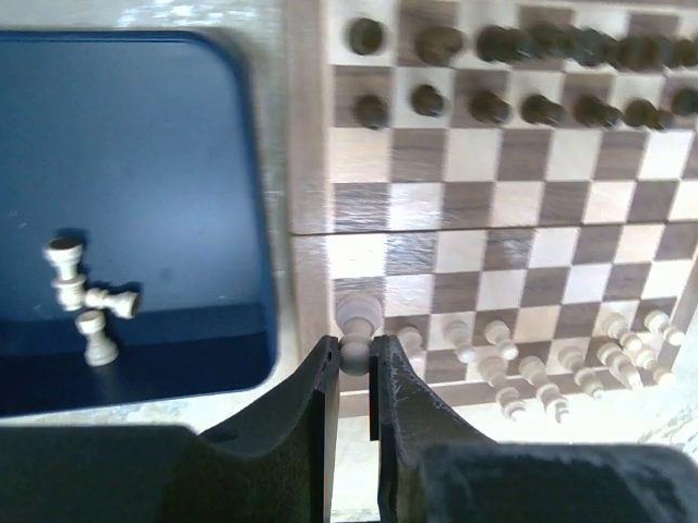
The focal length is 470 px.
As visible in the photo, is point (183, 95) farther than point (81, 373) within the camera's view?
No

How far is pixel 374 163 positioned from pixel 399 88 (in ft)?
0.13

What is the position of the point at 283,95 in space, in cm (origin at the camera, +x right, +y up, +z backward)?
(-3.4, 8.7, -25.1)

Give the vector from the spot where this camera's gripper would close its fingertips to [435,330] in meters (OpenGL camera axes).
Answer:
(0.052, -0.019, -0.157)

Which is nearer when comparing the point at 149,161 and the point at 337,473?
the point at 149,161

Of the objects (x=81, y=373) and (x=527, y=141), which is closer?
(x=527, y=141)

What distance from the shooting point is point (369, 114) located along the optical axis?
236 millimetres

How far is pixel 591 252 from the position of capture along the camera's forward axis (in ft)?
0.95

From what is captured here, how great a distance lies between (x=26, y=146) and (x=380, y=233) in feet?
0.62

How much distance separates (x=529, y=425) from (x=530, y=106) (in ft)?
0.84

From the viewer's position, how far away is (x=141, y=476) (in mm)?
32

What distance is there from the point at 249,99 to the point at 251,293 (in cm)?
11.8

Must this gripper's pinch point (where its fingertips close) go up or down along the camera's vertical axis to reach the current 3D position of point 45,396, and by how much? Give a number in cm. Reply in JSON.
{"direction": "down", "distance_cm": 4.8}

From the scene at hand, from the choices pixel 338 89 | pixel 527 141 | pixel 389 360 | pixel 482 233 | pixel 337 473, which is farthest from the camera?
pixel 337 473

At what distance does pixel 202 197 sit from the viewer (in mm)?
274

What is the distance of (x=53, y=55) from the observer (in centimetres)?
23.6

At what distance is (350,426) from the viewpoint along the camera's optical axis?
37.0cm

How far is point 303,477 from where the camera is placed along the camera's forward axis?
6.9cm

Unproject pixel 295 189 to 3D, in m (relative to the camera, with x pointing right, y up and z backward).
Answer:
(-0.028, 0.038, -0.252)

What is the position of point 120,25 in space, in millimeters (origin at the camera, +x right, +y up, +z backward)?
(-109, 113, -233)

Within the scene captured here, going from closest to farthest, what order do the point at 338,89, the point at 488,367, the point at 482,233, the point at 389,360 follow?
the point at 389,360
the point at 338,89
the point at 482,233
the point at 488,367

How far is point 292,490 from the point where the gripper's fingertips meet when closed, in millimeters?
88

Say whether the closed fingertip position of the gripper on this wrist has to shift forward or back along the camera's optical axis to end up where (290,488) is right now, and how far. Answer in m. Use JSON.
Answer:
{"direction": "back", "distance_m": 0.089}

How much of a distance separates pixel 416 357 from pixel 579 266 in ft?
0.41

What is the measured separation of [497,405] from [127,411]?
269 mm

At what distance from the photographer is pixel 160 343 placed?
0.31m

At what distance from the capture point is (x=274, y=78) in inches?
9.75
